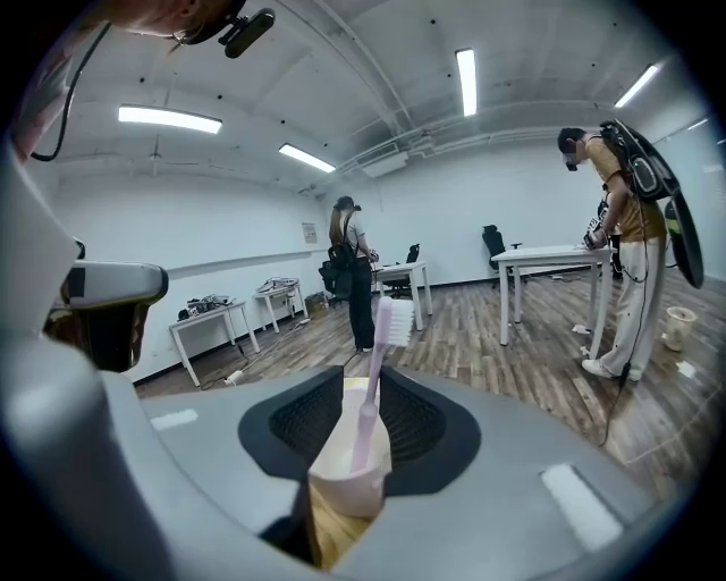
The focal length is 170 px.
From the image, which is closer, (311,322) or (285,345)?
(285,345)

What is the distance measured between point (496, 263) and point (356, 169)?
3843mm

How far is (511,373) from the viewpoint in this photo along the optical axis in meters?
0.859

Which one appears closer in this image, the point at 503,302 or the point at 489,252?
the point at 503,302

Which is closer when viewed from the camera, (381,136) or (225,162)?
(225,162)

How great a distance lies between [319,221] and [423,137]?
10.445 ft

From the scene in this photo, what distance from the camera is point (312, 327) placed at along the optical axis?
105.74 inches

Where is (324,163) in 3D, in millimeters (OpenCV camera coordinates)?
(-679, -2108, 2568)

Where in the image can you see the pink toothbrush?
[369,398]

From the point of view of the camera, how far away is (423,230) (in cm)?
344.3

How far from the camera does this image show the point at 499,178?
2.398 m

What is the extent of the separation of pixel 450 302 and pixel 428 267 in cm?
125.9

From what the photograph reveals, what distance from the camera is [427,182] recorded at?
10.329ft

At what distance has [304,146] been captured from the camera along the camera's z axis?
259.6 cm

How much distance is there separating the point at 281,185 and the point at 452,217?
3.793 m

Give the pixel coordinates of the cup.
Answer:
[342, 478]

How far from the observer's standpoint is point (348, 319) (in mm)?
2771

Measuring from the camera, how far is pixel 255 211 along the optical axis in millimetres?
2934

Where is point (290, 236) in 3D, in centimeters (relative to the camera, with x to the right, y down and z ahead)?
(-166.6, -110.7, 364.1)
